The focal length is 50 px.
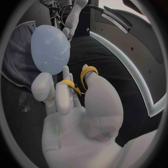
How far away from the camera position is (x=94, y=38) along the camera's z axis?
1.719 metres

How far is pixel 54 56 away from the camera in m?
0.136

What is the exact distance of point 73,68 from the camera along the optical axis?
3.012 feet

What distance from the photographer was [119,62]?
40.03 inches

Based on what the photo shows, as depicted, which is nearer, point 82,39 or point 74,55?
point 74,55

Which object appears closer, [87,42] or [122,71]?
[122,71]

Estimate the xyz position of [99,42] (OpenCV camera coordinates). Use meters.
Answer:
(0.658, -1.333, 1.548)

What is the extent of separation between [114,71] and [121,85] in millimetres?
275

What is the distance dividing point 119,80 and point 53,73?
1.035m

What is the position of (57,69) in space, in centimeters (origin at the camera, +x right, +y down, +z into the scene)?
(-11.1, -5.0, 18.7)

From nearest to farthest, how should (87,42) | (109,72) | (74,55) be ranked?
(109,72), (74,55), (87,42)

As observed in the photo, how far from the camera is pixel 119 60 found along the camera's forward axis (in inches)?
41.85

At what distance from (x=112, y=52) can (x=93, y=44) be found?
0.671 metres

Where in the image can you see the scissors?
(89,69)

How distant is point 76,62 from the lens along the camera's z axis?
997 millimetres

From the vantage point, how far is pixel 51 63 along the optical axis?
5.72 inches

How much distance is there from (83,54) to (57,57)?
44.60 inches

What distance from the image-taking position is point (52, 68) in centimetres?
16.1
